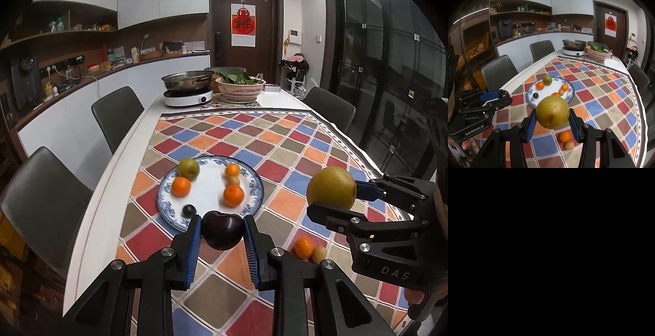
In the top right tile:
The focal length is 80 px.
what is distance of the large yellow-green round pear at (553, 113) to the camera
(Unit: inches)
3.5 inches

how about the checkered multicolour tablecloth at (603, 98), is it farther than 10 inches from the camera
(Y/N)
Y

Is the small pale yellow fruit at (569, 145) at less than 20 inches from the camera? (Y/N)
Y

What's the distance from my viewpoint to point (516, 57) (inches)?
37.6 inches

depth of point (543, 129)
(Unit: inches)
9.4 inches

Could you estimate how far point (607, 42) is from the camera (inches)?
59.4 inches

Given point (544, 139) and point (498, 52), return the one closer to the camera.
point (544, 139)

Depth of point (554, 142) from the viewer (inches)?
7.9 inches

